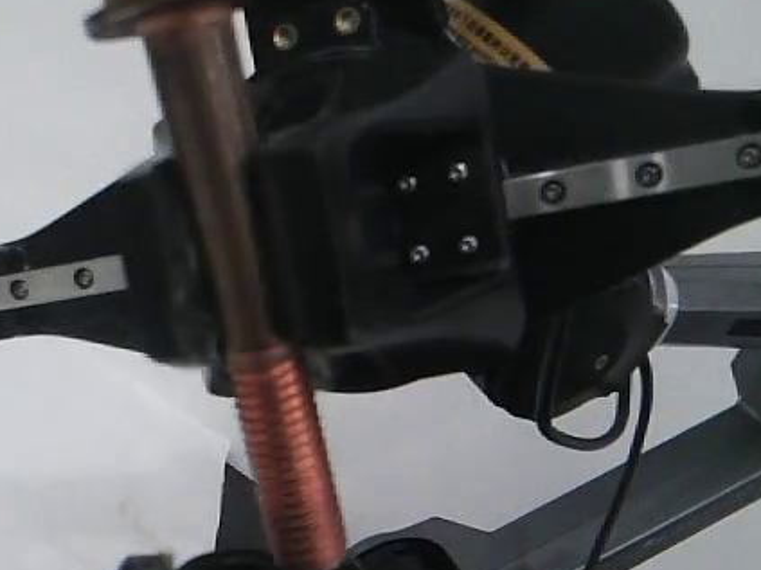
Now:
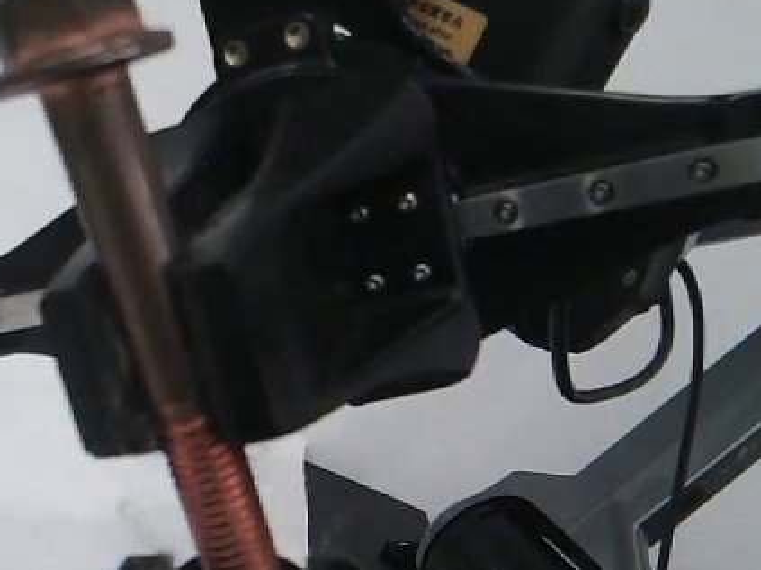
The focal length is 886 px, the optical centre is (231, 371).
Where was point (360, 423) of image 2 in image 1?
hidden
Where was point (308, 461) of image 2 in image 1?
[230, 464]
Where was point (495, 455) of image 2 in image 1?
[414, 497]
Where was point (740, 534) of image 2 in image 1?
out of view
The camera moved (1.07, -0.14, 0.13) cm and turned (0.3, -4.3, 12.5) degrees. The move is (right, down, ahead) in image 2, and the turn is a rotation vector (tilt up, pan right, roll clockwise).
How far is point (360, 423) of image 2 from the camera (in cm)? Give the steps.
Match in image 1: hidden, so can't triangulate
Depth by eye ~ 71.7 cm
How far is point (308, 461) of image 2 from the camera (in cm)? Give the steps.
Match in image 1: (230, 464)
Lens distortion: small
Without the rotation = (230, 464) rotated by (-0.3, 4.3, -12.5) degrees = (317, 460)
Shift in x = 317 - 308 = 9 px, too small to triangulate
Depth by eye ~ 73.5 cm
